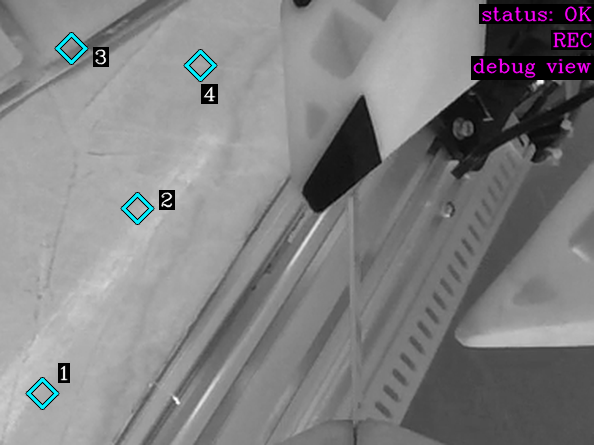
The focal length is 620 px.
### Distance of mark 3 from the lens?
9.3 inches

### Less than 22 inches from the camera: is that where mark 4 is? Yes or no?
Yes

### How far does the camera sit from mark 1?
9.7 inches

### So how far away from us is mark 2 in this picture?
10.5 inches

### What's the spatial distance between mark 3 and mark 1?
5.2 inches

